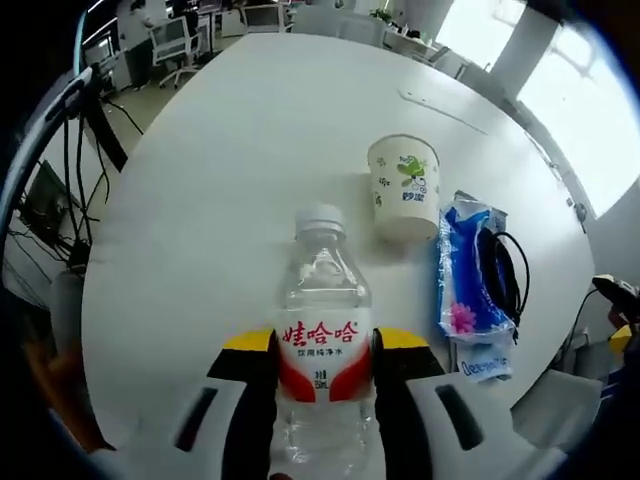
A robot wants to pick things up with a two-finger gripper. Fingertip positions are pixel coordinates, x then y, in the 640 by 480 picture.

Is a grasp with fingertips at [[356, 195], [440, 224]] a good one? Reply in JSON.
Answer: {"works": true}

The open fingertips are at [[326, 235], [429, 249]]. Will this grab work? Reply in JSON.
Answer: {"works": false, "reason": "slips"}

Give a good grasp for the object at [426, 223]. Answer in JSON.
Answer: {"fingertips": [[356, 189], [442, 213]]}

